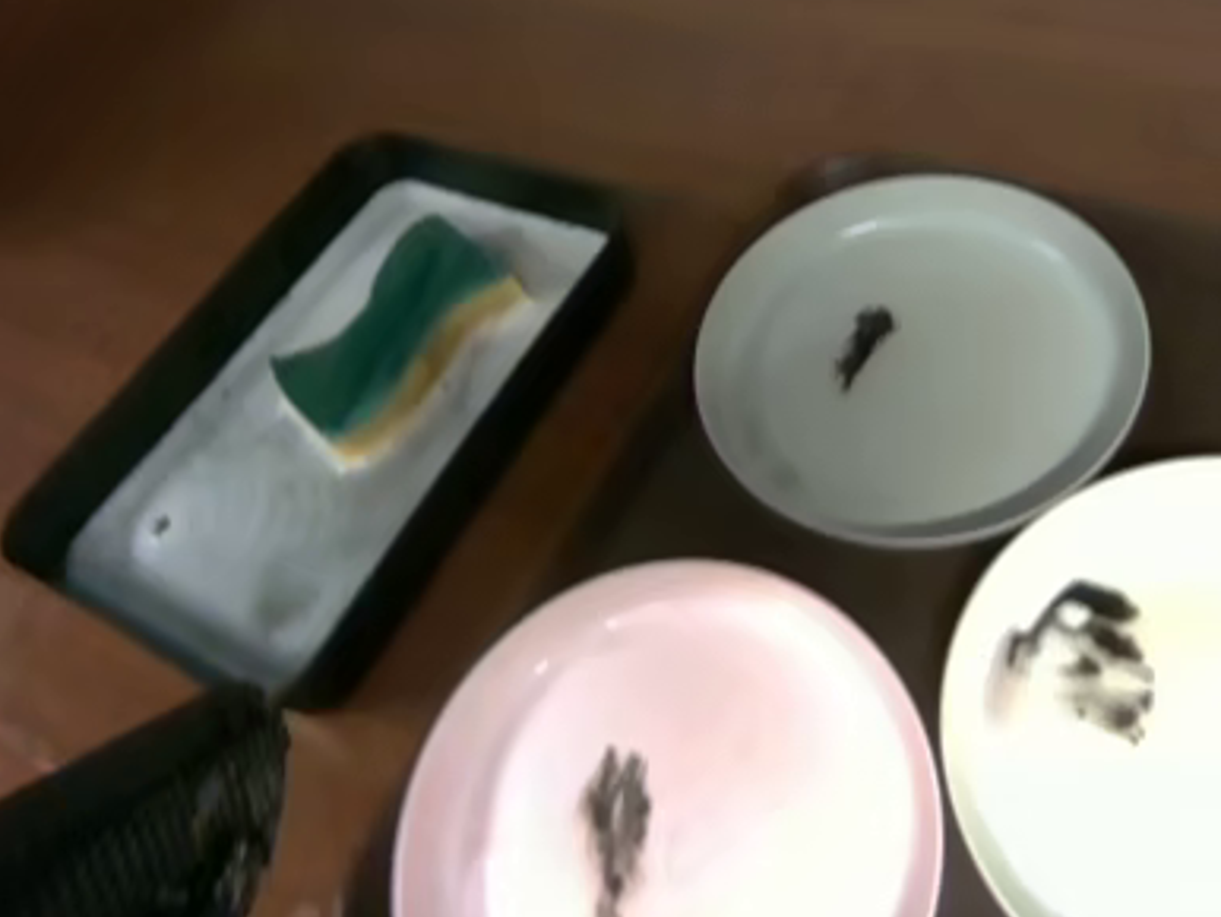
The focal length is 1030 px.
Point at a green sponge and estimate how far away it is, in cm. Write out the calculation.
Position in the image: (355, 384)
Edges: (311, 421), (485, 251)
Apparent span = √((485 - 311)² + (421 - 251)²) = 243 px
Real span ≈ 11.1 cm
Depth = focal length × real span / apparent span = 1030 × 11.1 / 243 = 47.0 cm
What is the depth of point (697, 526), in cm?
42.2
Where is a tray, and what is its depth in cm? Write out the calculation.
Position in the image: (90, 539)
Edges: (153, 645), (482, 158)
Apparent span = √((482 - 153)² + (645 - 158)²) = 588 px
Real span ≈ 28.0 cm
Depth = focal length × real span / apparent span = 1030 × 28.0 / 588 = 49.0 cm
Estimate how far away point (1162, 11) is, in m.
0.553
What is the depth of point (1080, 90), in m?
0.530
